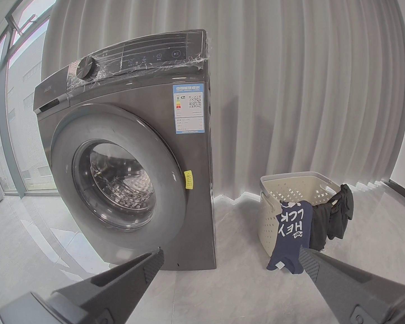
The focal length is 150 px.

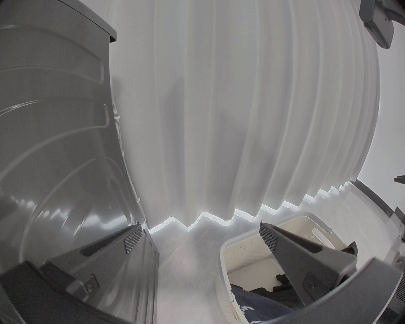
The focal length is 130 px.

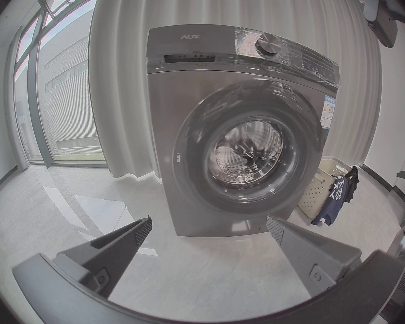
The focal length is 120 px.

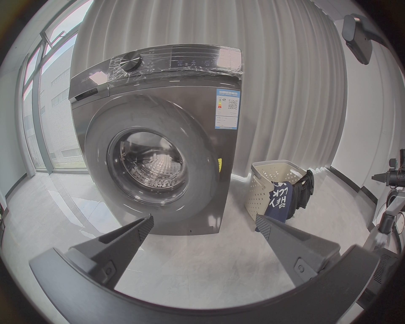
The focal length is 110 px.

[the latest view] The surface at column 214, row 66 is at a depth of 8.7 inches.
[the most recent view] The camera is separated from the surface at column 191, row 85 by 9.7 inches.
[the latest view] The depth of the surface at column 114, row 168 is 13.8 inches.
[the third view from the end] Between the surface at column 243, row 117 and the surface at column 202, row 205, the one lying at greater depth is the surface at column 202, row 205.
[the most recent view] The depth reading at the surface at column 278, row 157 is 40.7 inches.
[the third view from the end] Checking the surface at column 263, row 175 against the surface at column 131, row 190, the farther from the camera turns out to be the surface at column 263, row 175.
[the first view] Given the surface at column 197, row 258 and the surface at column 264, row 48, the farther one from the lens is the surface at column 264, row 48.
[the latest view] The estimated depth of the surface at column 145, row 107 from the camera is 9.5 inches.
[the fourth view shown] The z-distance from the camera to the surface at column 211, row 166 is 12.5 inches.
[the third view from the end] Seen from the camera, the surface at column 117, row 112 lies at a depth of 13.4 inches.
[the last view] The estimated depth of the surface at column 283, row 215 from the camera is 18.6 inches.
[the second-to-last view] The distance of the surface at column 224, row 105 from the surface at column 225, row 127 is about 2.6 inches.
